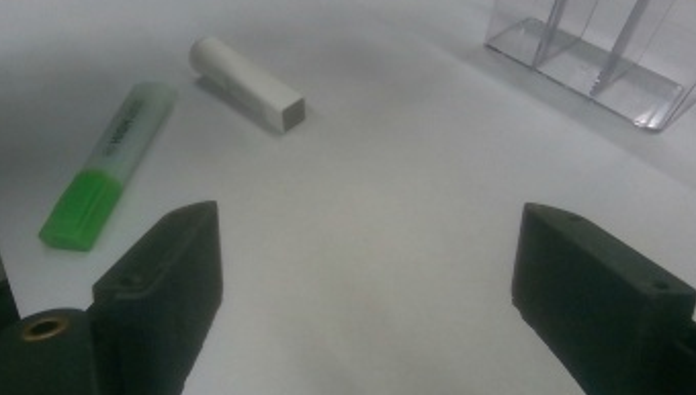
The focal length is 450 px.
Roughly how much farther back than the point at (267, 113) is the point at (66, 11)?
Seen from the camera, the point at (66, 11) lies further off than the point at (267, 113) by about 9.4 cm.

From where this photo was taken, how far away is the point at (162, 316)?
The camera sees the point at (162, 316) at a depth of 6.7 cm.

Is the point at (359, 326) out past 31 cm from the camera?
Nope

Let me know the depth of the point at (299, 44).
The scene depth at the point at (299, 44) is 32.3 cm.

